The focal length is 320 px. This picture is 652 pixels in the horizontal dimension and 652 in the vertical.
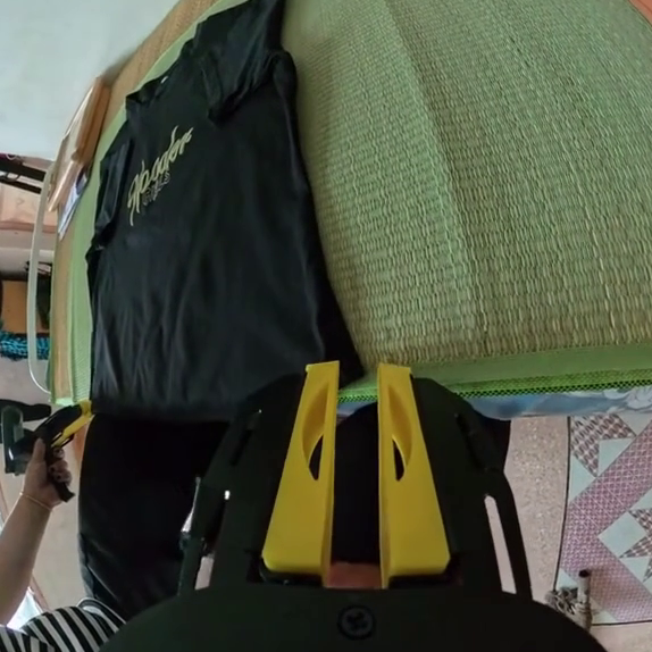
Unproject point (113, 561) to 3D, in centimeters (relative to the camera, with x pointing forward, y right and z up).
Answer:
(32.7, -32.7, -32.2)

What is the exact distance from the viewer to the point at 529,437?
23.89 inches

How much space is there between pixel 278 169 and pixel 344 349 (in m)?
0.175

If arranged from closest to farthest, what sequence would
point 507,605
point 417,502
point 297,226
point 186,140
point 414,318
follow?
point 507,605
point 417,502
point 414,318
point 297,226
point 186,140

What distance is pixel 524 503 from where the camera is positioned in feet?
1.948

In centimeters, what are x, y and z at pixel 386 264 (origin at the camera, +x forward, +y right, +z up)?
(21.1, 4.0, 4.2)

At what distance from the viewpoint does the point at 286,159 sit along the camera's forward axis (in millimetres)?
269

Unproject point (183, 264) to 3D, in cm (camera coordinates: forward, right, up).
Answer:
(35.3, -16.4, 7.4)

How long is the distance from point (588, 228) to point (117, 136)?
0.871 meters

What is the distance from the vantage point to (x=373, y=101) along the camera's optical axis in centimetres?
22.7

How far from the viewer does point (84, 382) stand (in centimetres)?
64.8

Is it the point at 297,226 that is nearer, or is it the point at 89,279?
the point at 297,226

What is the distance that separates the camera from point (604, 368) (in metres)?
0.128

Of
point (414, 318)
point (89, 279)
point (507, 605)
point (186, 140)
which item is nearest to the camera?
point (507, 605)

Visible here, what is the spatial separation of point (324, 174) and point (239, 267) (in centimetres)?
11.1

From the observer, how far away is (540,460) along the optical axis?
1.923 ft

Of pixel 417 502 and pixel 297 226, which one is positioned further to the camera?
pixel 297 226

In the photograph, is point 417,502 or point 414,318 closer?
point 417,502

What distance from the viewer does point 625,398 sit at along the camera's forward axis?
134mm

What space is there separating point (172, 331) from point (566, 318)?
37.6 centimetres

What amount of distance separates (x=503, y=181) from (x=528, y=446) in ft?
2.214

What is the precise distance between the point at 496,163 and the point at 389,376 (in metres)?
0.160

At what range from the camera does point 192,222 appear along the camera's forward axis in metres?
0.349
